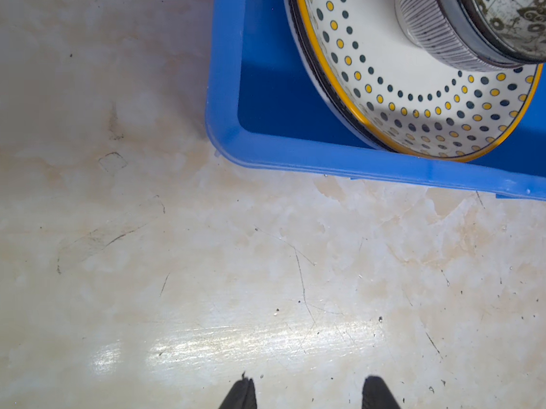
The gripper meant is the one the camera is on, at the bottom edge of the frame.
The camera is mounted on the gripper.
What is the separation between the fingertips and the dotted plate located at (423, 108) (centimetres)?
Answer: 20.3 centimetres
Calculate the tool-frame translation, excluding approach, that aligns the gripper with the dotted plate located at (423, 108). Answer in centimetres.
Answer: right by 8.8 centimetres, then up by 5.0 centimetres
